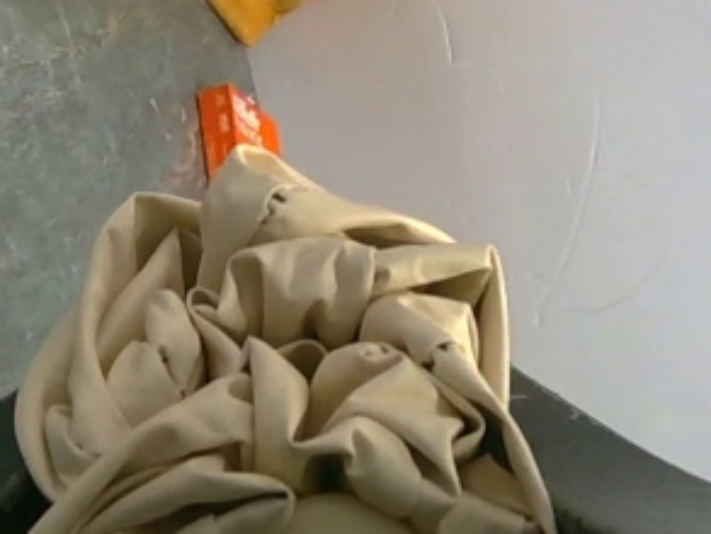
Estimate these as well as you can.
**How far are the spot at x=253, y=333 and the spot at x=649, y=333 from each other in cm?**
74.6 centimeters

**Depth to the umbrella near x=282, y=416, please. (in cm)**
8.5 centimeters

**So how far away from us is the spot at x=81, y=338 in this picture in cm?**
10.0 centimeters

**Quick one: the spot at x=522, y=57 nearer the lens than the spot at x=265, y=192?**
No

